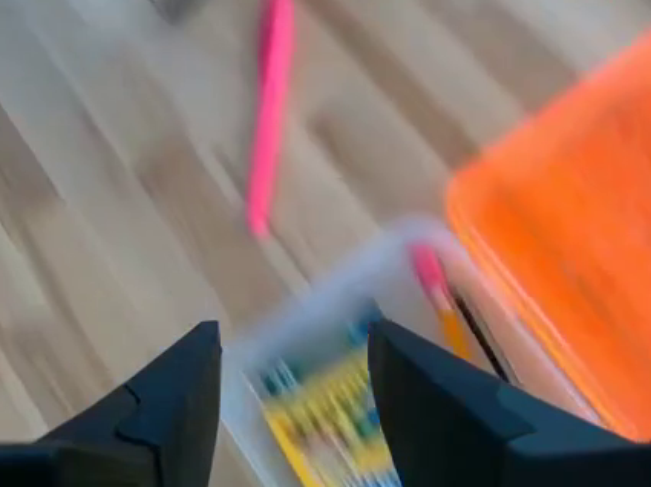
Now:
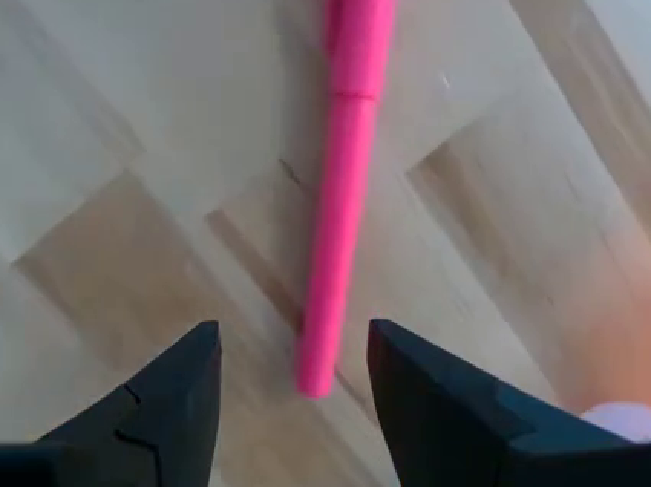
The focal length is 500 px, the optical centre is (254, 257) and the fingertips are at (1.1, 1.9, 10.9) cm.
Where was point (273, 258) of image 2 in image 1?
[240, 167]
